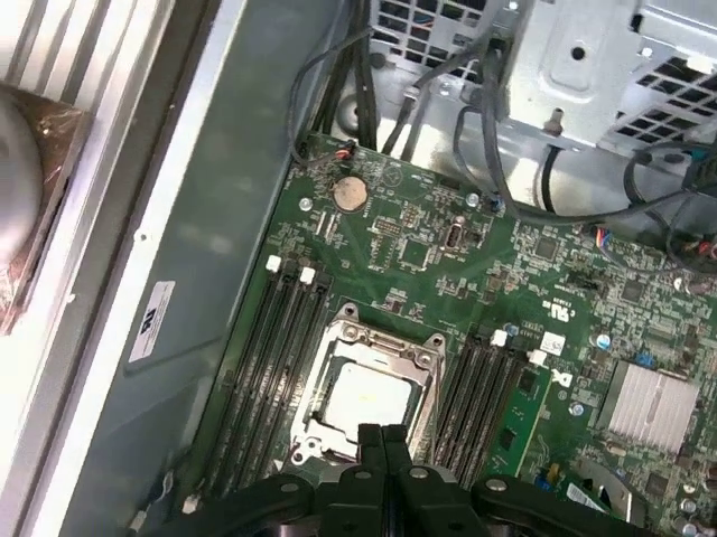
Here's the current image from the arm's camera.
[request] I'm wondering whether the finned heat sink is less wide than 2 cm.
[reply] No.
